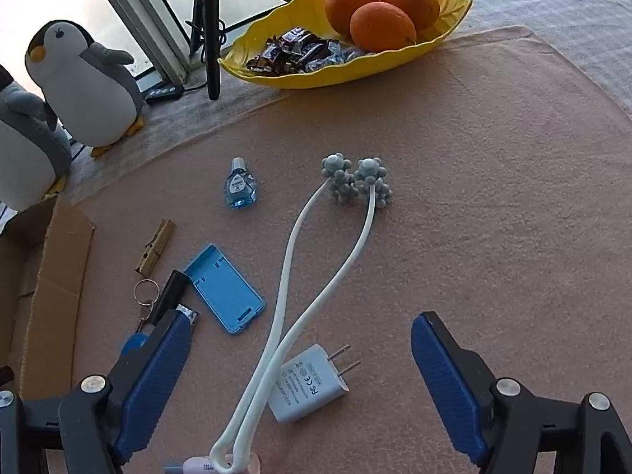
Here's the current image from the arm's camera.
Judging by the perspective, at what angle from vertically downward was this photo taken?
32 degrees
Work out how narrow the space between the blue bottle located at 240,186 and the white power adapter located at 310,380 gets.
5.7 inches
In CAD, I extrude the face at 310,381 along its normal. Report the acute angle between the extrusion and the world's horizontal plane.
89 degrees
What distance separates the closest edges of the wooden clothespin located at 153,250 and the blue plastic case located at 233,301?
1.6 inches
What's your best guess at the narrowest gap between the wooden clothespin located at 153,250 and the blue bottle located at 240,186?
2.4 inches
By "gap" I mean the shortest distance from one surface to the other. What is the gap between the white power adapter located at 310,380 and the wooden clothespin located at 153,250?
6.6 inches
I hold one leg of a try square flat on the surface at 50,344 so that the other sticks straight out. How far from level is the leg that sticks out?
4 degrees
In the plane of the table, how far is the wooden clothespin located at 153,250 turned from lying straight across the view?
67 degrees
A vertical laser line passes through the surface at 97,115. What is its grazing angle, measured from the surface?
5 degrees
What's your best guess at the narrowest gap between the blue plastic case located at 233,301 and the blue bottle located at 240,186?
1.5 inches
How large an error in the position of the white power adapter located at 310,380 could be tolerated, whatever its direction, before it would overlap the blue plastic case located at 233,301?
2.2 inches
